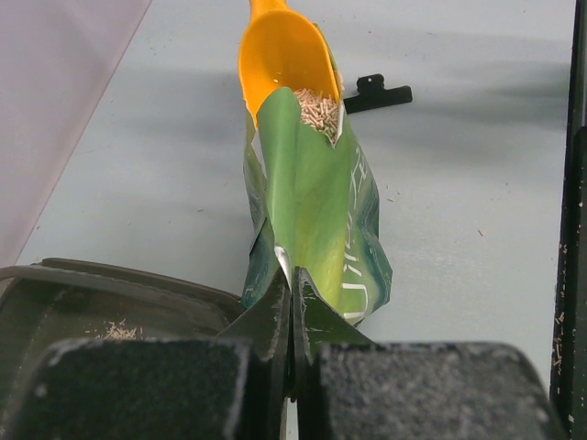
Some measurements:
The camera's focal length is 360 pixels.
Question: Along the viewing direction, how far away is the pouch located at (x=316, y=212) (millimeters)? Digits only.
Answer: 214

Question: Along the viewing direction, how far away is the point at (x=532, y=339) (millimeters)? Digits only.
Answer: 357

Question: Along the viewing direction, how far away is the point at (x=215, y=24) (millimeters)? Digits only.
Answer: 624

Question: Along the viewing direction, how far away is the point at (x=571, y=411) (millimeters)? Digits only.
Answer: 327

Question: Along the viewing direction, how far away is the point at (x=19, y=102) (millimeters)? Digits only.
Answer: 511

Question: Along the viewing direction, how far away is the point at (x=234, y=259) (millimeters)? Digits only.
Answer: 457

